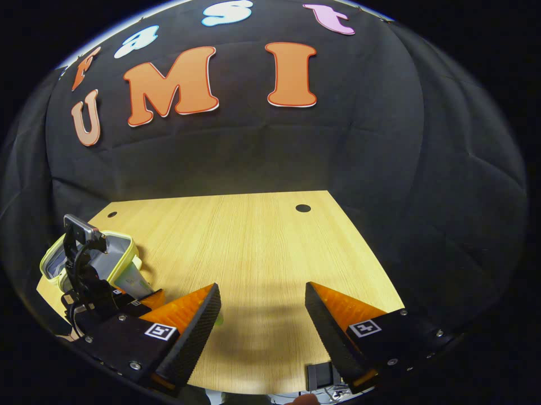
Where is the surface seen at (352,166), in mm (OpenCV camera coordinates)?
(344, -170, 690)

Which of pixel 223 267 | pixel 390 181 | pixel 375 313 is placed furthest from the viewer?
pixel 390 181

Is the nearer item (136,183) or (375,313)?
(375,313)

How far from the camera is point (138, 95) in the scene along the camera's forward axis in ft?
1.354

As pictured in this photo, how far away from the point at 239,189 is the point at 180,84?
1.732 feet

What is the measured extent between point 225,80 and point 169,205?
0.595m

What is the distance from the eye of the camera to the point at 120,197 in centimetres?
69.8

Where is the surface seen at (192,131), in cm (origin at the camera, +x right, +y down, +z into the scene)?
(-27.1, -28.9, 55.6)

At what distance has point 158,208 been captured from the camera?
0.659 m

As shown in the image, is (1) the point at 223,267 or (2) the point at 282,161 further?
(2) the point at 282,161

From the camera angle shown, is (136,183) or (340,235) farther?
(136,183)

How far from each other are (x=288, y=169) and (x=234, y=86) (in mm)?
406

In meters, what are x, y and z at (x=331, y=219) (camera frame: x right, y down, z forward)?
(0.201, 0.062, 0.567)

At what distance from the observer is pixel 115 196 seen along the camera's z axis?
27.10 inches

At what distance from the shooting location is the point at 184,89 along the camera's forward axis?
1.454 ft

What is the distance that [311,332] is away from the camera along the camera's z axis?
0.801ft

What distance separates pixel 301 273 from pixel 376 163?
578 mm

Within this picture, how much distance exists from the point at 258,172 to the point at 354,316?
0.651 m

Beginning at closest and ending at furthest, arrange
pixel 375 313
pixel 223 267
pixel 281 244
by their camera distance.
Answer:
1. pixel 375 313
2. pixel 223 267
3. pixel 281 244

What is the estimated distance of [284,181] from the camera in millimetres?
727

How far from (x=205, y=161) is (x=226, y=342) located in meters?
0.648

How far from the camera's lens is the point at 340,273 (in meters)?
0.373

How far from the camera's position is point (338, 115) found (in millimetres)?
552
